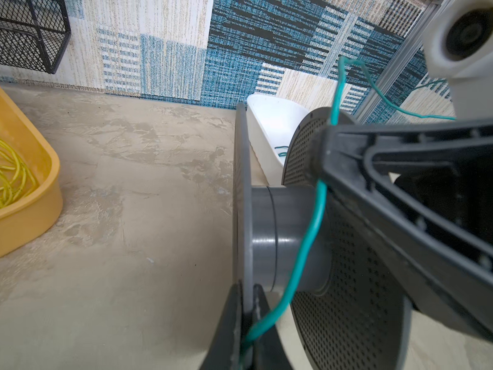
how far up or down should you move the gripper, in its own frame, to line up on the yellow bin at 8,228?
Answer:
You'd move 2.5 centimeters down.
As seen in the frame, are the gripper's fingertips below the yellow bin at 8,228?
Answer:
Yes.
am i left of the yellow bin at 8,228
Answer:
No
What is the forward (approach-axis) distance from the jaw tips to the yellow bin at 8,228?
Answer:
7.9 centimeters ahead.
